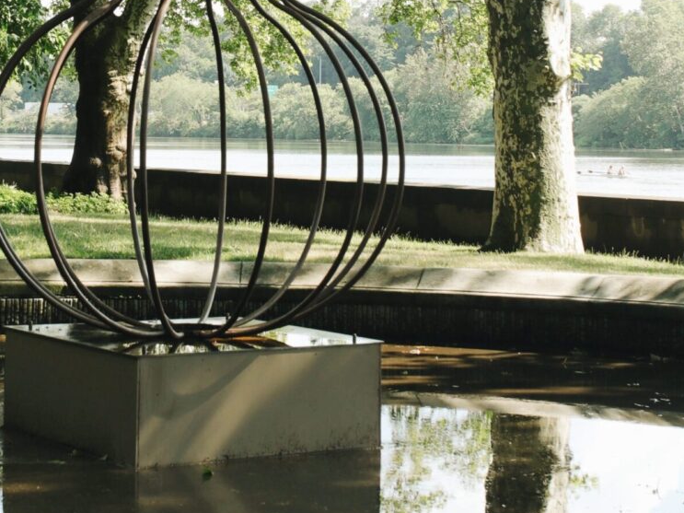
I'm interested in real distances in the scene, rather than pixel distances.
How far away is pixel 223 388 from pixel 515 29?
794 cm

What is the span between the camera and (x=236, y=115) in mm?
59723

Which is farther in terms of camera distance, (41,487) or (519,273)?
(519,273)

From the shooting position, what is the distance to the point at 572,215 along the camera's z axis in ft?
44.2

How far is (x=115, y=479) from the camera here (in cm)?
554

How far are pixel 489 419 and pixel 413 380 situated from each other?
3.75 ft

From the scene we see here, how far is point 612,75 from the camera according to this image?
205ft

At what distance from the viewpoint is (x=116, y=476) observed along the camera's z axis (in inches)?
220

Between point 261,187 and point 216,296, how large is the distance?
913cm

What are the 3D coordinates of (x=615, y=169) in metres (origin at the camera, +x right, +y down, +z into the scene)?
(7.95, -2.56, 40.54)

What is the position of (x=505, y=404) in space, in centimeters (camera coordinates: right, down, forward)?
(89, 80, 761)

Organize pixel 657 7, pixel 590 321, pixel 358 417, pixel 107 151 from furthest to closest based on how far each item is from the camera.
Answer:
pixel 657 7 → pixel 107 151 → pixel 590 321 → pixel 358 417

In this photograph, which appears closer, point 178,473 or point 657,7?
point 178,473

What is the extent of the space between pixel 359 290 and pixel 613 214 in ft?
19.6

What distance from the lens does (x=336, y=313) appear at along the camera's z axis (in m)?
9.76

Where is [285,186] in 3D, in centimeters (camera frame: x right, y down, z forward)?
(-74, -92, 1790)

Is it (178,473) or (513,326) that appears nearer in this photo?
(178,473)

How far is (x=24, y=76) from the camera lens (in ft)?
77.3

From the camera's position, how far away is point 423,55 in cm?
4362

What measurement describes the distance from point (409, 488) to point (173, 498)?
0.96 m

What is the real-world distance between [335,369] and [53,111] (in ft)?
188

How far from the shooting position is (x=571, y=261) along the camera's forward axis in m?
12.4

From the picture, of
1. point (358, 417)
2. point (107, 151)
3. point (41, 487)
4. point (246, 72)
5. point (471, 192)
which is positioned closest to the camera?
point (41, 487)
